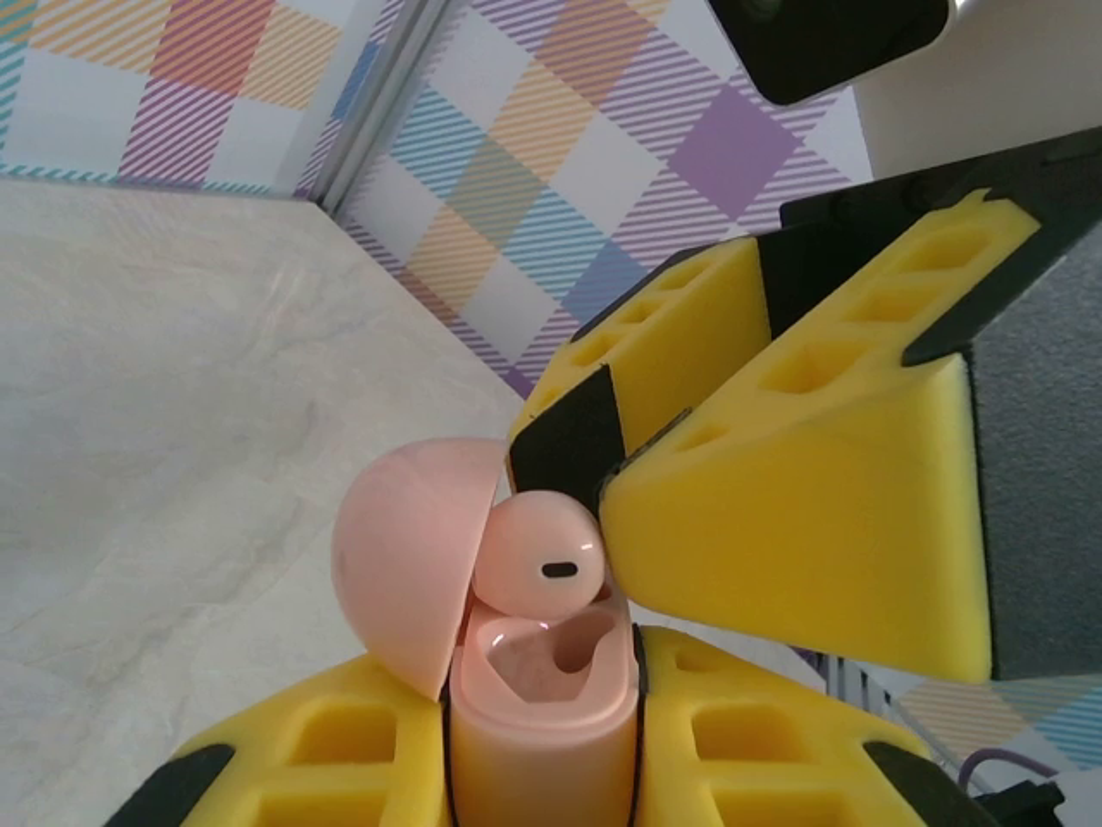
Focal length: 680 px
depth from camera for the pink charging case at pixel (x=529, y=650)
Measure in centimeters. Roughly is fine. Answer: 8 cm.
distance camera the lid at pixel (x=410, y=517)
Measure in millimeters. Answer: 69 mm.
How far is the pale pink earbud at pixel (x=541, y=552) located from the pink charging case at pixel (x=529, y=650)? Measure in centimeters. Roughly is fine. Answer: 1 cm.
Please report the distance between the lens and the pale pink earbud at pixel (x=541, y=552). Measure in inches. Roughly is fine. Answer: 3 in.
